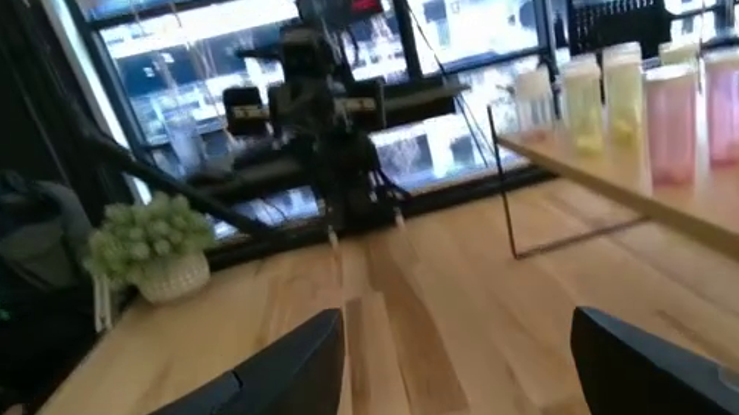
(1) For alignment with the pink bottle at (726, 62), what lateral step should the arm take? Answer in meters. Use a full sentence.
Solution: Measured left/right from the fingertips, the pink bottle at (726, 62) sits 0.154 m right.
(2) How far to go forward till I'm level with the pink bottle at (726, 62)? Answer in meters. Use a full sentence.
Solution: For the fingertips to be even with the pink bottle at (726, 62), the arm must advance 0.178 m.
